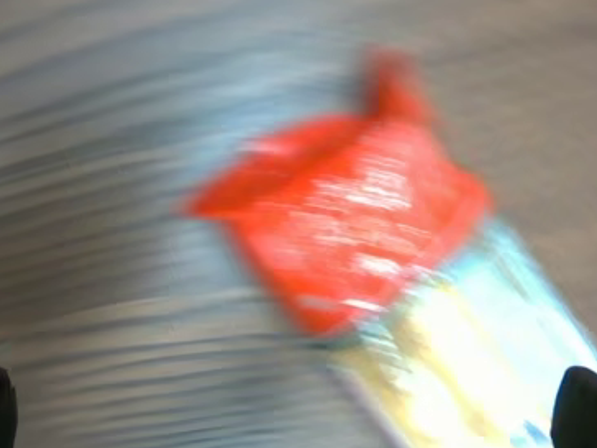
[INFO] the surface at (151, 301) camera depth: 187 millimeters.
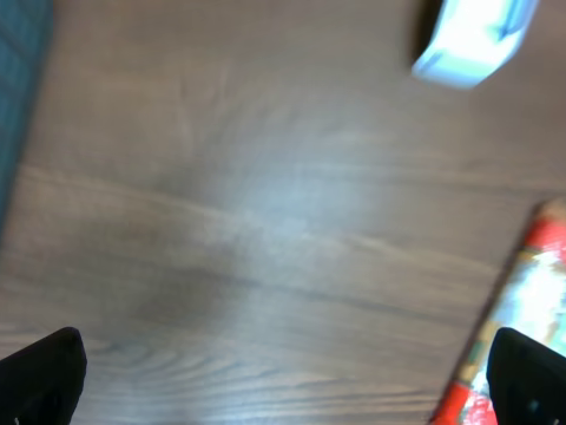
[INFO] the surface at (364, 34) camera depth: 470 millimeters.
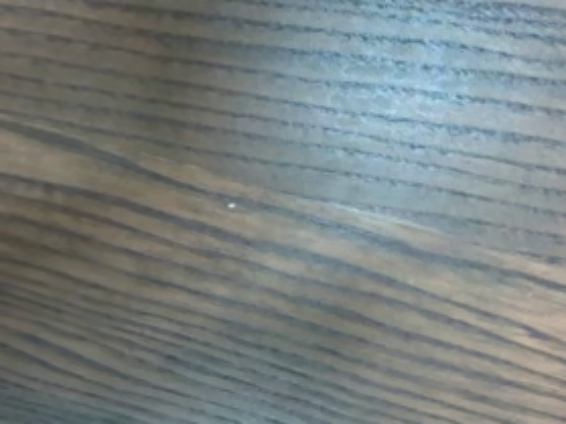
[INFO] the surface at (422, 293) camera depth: 180 millimeters.
